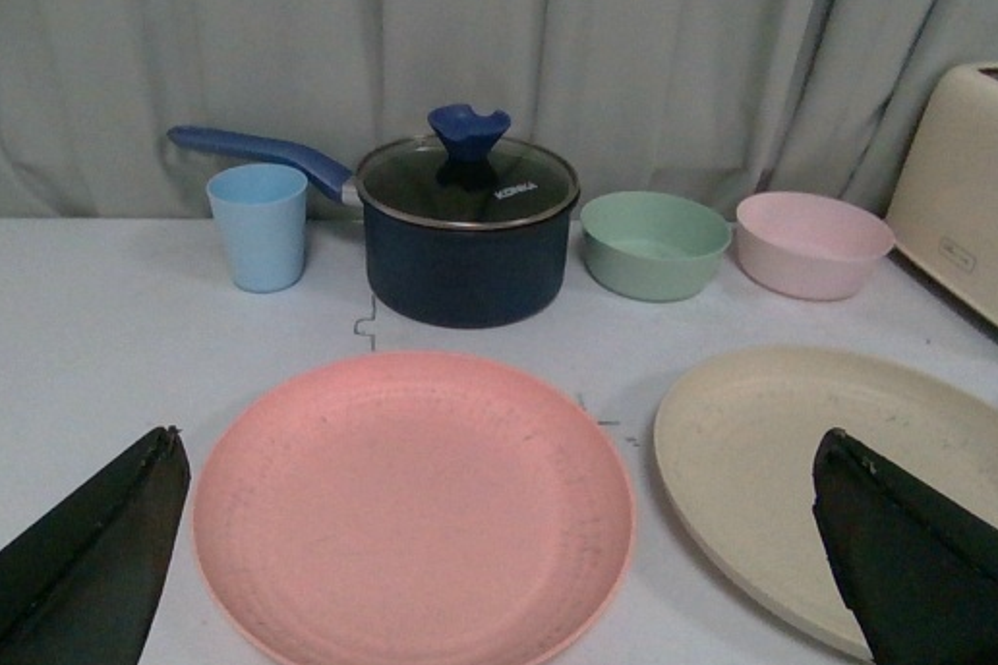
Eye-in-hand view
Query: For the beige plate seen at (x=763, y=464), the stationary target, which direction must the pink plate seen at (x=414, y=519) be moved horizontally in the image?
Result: right
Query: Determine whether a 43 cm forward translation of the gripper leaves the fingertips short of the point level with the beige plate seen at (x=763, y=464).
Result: nope
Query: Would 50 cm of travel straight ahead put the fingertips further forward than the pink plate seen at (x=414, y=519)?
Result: yep
